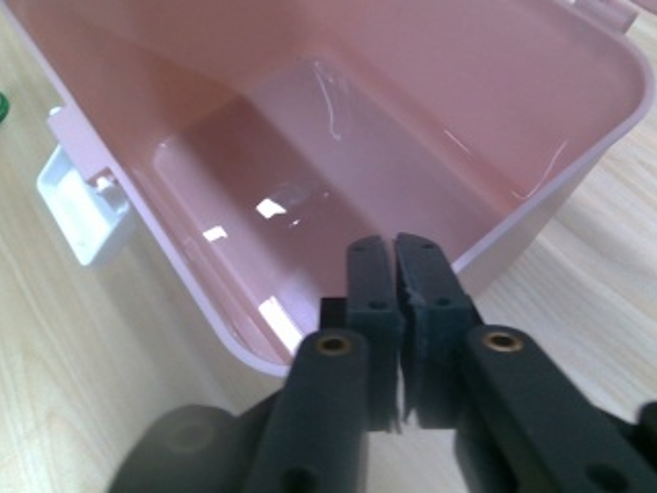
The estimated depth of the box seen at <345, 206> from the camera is two hundred sixty-seven millimetres.
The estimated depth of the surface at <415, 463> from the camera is two hundred twelve millimetres.
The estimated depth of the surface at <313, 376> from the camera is sixty-four millimetres.
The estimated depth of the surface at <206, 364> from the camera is two hundred forty-two millimetres.
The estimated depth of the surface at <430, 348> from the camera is seventy-seven millimetres.
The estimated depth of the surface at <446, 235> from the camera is two hundred fifty-two millimetres.
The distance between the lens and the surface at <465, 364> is seventy millimetres.
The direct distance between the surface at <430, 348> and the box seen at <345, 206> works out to one hundred ninety-five millimetres.
